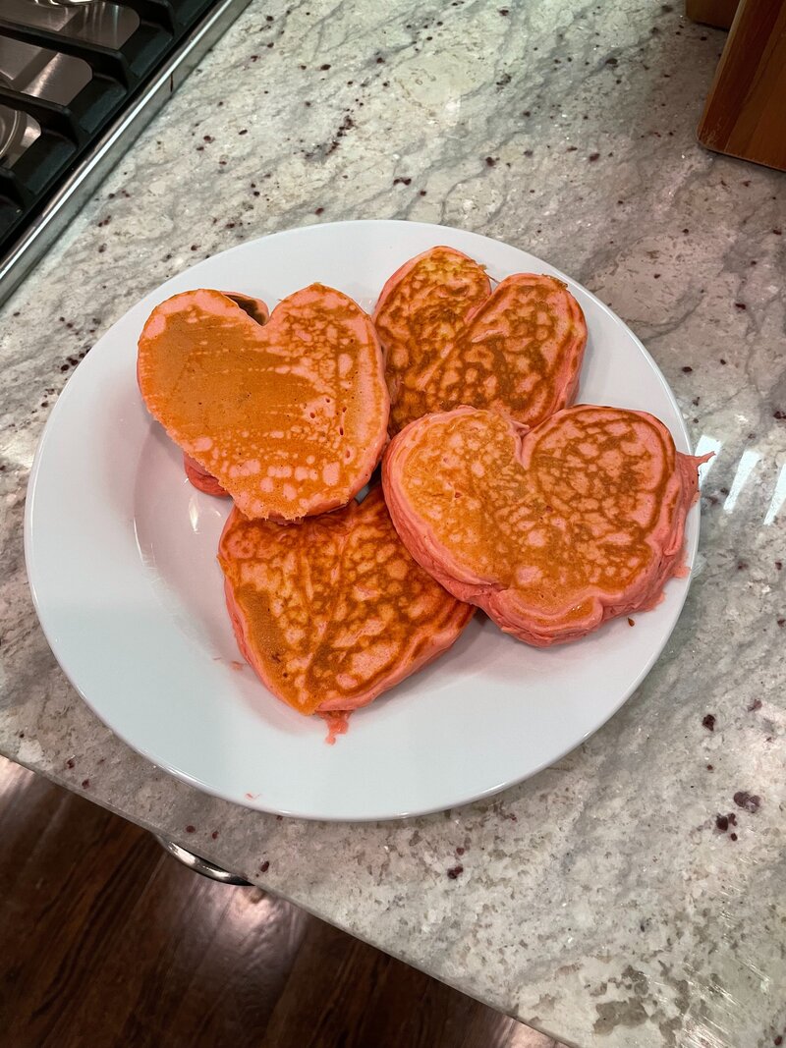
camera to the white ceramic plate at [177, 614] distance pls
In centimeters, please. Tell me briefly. The distance between the lens and the white ceramic plate at [177, 614] is 52.8 centimeters.
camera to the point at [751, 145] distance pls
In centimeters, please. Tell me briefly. The distance between the lens and the point at [751, 145] is 66.6 centimeters.
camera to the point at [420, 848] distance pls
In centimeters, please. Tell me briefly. The distance between the lens and the point at [420, 848] is 51.4 centimeters.
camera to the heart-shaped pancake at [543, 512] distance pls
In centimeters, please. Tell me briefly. The distance between the lens and the heart-shaped pancake at [543, 512] is 51.1 centimeters.
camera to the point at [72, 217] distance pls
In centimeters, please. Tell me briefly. The distance between the lens and the point at [72, 217] is 67.7 centimeters.
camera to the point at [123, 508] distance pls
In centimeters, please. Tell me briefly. The distance between the lens and the point at [123, 508] is 54.8 centimeters.
